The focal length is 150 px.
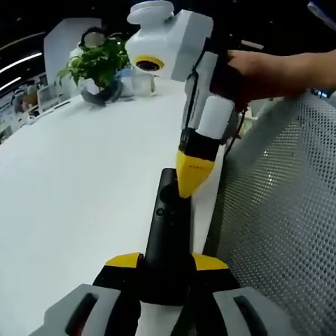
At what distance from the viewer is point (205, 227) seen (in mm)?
145

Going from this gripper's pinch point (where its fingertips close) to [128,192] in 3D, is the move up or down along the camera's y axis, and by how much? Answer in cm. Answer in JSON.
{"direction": "up", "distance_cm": 2.9}

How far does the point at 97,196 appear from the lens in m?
0.178

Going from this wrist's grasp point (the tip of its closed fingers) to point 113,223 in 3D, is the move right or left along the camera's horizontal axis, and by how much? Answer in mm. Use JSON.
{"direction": "left", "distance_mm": 59}

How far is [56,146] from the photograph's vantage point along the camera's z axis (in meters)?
0.294

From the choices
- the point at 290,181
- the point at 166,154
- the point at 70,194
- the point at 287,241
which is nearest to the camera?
the point at 287,241

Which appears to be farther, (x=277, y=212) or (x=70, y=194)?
(x=70, y=194)

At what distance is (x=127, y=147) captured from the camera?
0.867ft

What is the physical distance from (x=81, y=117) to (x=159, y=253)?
50.0cm

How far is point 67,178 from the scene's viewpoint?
0.204 m

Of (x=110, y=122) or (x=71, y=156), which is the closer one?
(x=71, y=156)

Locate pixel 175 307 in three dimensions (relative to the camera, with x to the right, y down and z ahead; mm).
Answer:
(6, 102, 73)

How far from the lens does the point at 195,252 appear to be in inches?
4.81

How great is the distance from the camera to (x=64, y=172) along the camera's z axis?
0.216 m

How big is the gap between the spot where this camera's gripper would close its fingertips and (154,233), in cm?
1.1

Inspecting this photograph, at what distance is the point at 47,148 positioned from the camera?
0.953 ft

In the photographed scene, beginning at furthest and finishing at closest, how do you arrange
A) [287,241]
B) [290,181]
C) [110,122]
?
[110,122] > [290,181] > [287,241]

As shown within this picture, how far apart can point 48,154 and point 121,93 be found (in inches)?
16.17

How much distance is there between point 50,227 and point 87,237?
0.063m

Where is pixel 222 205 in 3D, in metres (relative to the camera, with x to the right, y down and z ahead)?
(0.069, 0.047, 0.171)

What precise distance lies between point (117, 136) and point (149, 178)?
15.1 centimetres

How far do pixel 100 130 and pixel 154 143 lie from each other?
15.8cm

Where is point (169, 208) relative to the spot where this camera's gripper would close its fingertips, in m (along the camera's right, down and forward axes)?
(0.004, -0.022, 0.014)

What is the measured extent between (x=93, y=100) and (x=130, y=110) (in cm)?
18.1

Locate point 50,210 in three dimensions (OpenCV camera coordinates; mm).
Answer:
(-168, 56, 156)

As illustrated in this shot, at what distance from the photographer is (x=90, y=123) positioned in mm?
377

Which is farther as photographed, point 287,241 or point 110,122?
point 110,122
